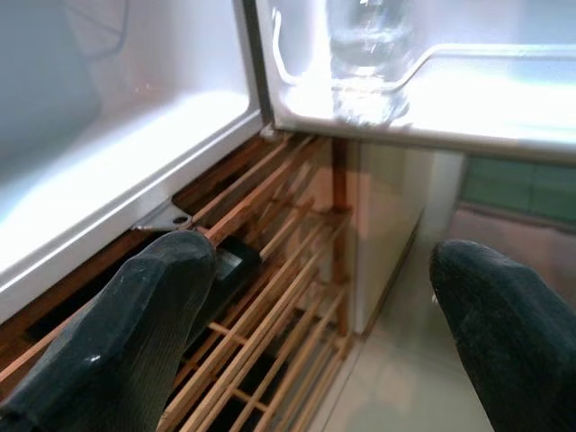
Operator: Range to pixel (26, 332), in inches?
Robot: 10.7
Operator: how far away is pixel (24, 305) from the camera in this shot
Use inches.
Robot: 10.4
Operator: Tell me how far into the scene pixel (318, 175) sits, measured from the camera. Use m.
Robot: 0.592
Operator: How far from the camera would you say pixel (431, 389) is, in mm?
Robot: 826
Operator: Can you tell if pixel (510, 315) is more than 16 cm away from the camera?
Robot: no
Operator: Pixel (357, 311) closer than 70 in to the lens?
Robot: yes
